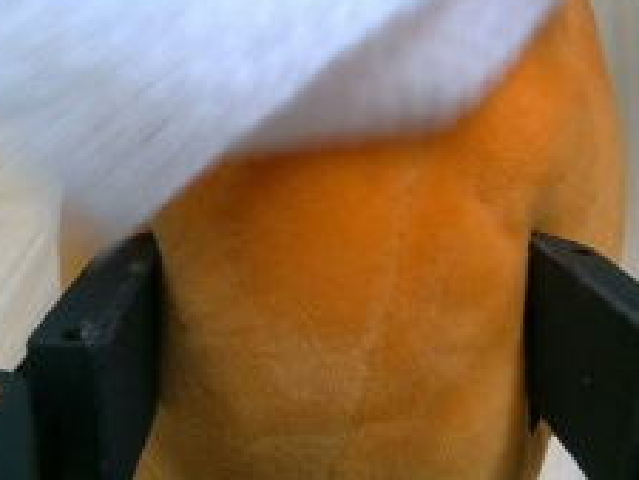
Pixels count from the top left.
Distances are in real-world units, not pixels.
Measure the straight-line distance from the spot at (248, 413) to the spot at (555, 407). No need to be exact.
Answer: 4 centimeters.
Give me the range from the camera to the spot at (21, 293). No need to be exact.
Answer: 19 centimeters.
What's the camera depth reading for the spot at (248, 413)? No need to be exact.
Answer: 8 centimeters.
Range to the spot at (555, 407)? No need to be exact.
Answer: 9 centimeters.
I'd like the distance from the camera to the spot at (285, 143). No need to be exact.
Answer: 9 centimeters.
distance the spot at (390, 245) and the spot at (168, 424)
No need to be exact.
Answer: 4 centimeters.
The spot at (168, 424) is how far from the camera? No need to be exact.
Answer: 9 centimeters.
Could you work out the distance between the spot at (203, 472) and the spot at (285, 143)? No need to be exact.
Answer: 5 centimeters.
